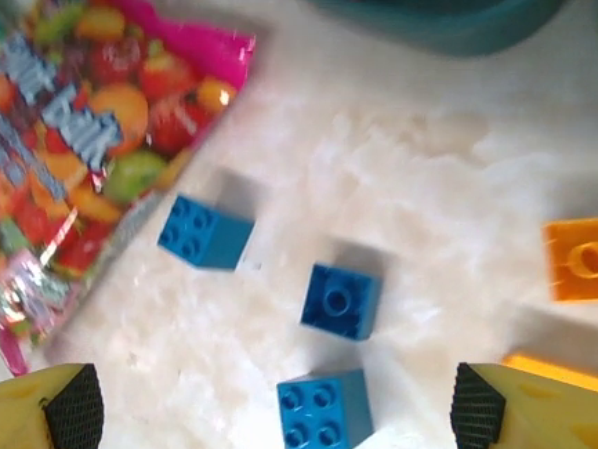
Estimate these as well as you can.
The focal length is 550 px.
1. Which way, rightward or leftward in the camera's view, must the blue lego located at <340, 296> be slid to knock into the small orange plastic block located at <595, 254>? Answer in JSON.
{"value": "rightward"}
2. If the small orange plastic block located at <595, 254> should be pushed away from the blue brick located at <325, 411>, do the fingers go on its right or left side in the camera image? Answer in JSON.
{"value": "left"}
